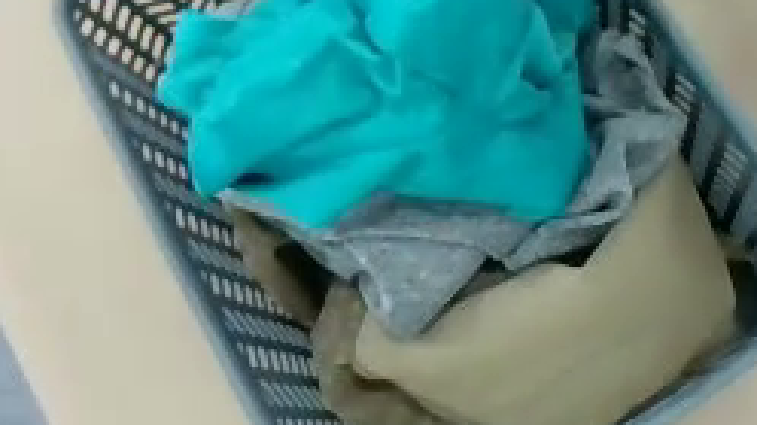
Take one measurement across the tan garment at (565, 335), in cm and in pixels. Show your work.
Physical size: about 13.8 cm
Edge pixels: (427, 406), (723, 256)
Apparent size = sqrt((723 - 427)^2 + (406 - 256)^2) = 332 px
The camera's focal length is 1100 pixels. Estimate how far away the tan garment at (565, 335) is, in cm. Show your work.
Depth = focal length * physical size / apparent size = 1100 * 13.8 / 332 = 45.7 cm
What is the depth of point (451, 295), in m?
0.413
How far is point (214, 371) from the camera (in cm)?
55.6
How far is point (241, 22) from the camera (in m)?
0.423
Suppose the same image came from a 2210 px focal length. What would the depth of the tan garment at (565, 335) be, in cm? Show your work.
Depth = focal length * physical size / apparent size = 2210 * 13.8 / 332 = 91.9 cm
